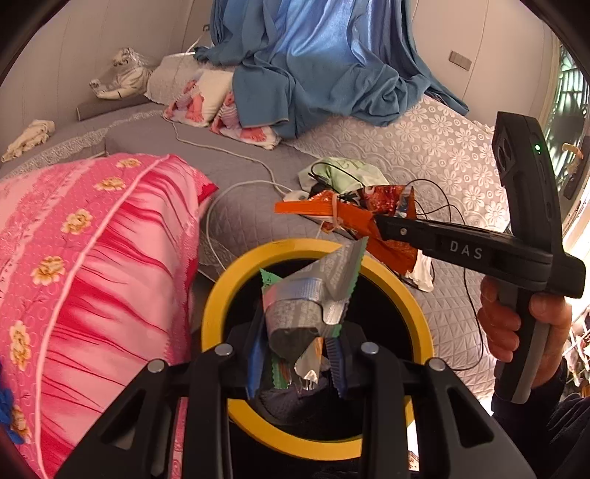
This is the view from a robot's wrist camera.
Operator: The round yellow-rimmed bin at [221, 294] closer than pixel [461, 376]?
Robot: yes
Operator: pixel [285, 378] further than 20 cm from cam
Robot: no
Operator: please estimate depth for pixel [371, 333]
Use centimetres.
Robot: The camera is 33.3 cm from pixel [371, 333].
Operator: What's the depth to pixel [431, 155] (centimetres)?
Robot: Somewhere near 71.2 cm.
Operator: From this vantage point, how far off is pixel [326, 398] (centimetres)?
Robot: Close to 37.2 cm.
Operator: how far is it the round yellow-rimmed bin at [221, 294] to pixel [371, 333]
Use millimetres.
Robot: About 244 mm.
